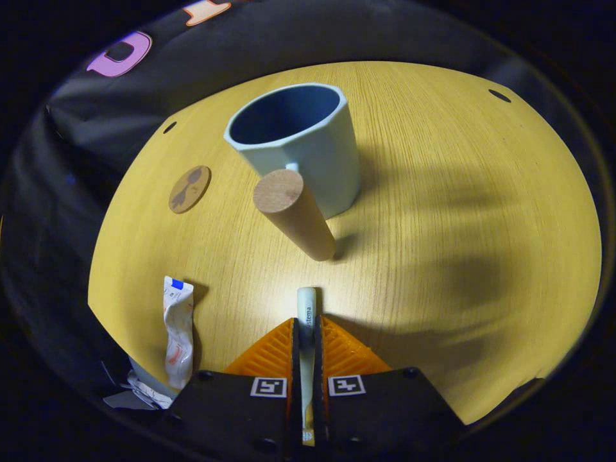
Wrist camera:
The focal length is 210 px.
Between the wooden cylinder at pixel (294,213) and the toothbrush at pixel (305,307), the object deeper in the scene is the toothbrush.
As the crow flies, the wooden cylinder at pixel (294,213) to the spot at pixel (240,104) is 40.6 cm.
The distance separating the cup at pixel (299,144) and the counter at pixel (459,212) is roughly 15.1 cm.
